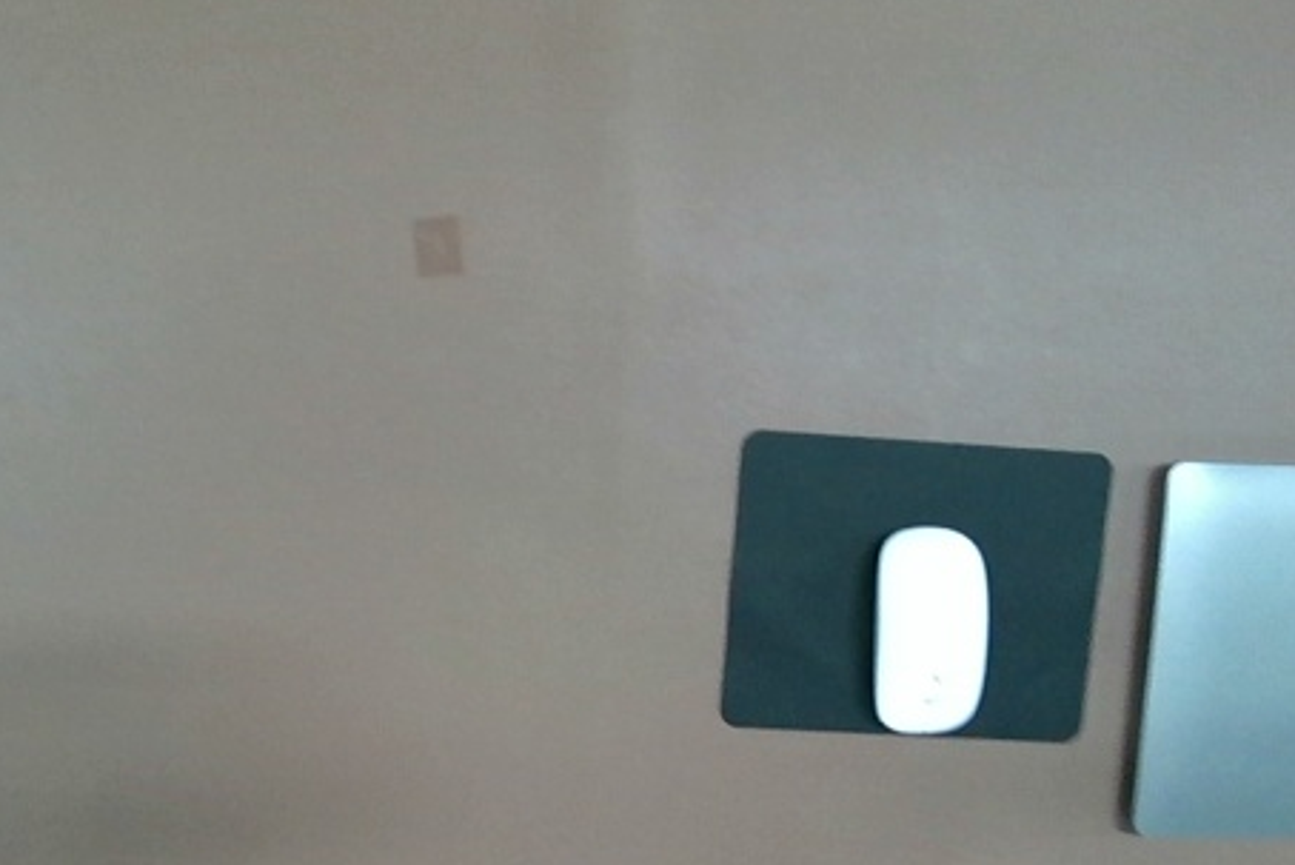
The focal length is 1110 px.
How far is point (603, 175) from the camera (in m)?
0.570
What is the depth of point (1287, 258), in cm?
59.3
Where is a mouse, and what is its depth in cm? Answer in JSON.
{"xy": [934, 572], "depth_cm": 58.9}
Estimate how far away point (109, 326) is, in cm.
56.9
